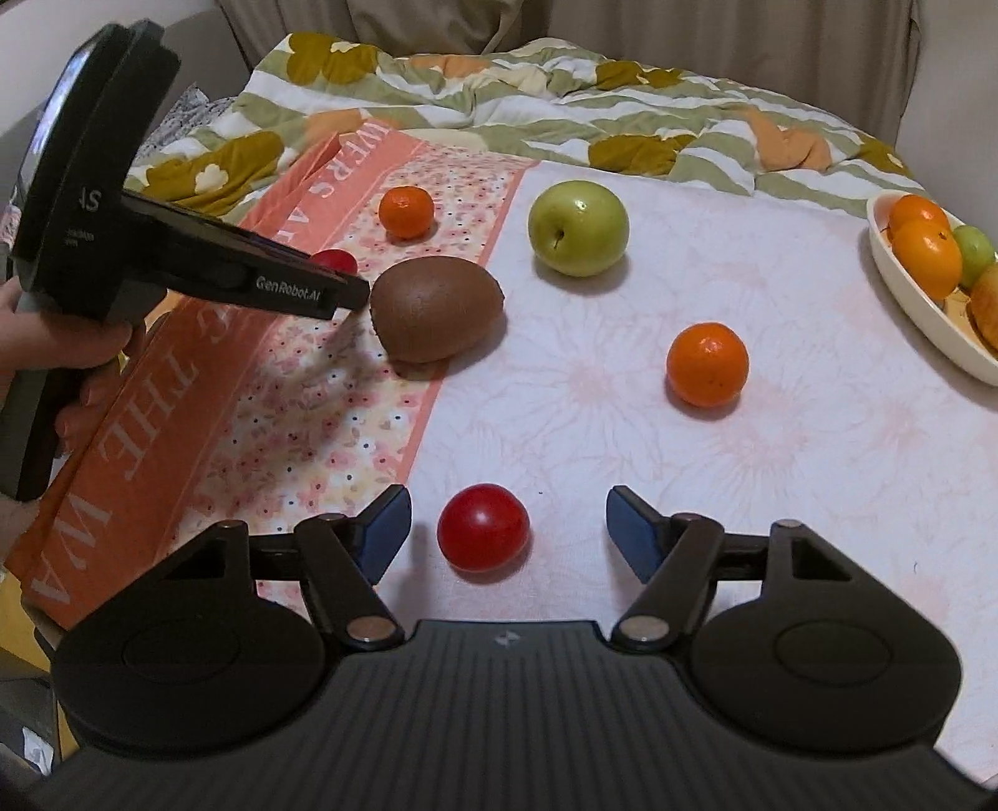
Question: the kiwi how wide
Answer: 2.5in

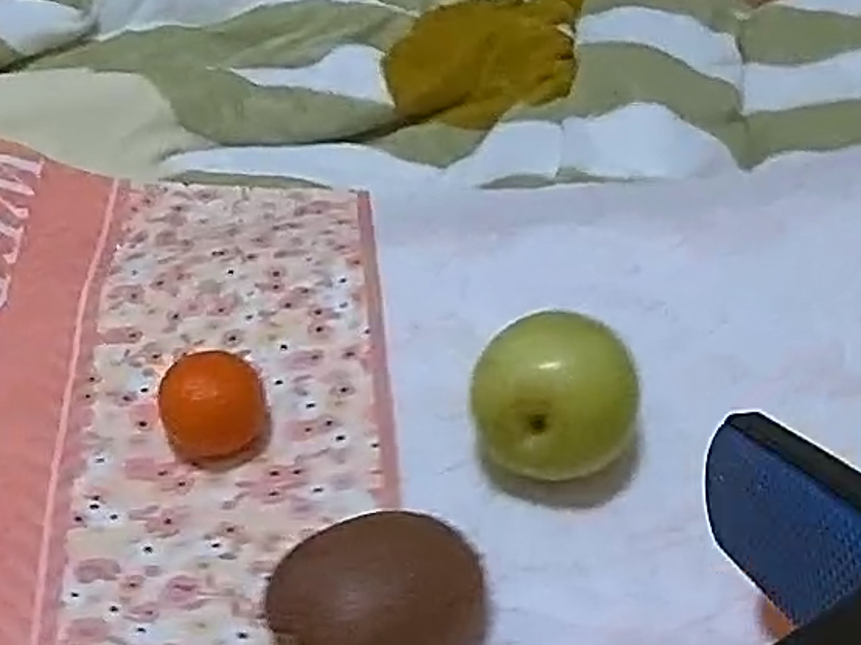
Question: the green apple how wide
Answer: 2.1in

